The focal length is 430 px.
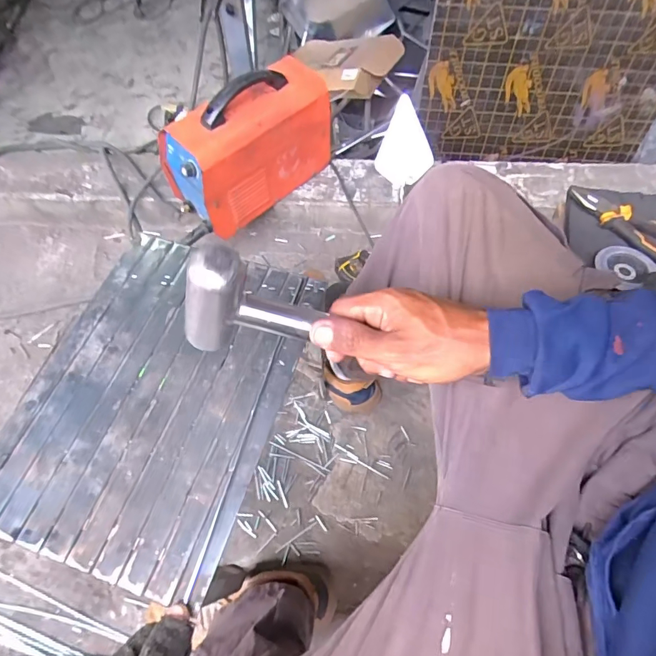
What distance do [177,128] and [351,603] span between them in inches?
33.33

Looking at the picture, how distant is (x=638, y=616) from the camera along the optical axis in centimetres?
26.4

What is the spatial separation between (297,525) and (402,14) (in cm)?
161.2

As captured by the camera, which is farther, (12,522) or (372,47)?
(372,47)

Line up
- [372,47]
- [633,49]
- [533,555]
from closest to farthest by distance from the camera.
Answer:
[533,555]
[633,49]
[372,47]

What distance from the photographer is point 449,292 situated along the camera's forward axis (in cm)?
42.8

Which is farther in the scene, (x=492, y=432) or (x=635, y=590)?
(x=492, y=432)

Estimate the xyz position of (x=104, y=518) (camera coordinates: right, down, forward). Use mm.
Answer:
(-201, 171, 383)

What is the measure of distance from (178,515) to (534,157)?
1.128m

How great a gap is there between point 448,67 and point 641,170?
51.9 centimetres

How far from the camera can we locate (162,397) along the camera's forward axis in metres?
0.437

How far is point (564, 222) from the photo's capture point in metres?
0.668

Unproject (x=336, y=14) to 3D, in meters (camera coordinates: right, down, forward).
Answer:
(0.029, -1.064, 1.453)

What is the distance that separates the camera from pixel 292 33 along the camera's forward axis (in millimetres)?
1472

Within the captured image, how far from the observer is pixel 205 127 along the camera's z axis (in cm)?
76.2

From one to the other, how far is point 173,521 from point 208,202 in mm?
593

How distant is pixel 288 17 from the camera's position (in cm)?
143.8

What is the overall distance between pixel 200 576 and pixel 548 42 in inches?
44.03

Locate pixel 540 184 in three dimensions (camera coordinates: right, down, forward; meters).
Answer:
(0.484, -0.326, 0.974)

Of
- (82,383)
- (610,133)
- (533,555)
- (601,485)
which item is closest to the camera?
(533,555)

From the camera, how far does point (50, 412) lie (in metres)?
0.431

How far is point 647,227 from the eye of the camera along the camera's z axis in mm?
624
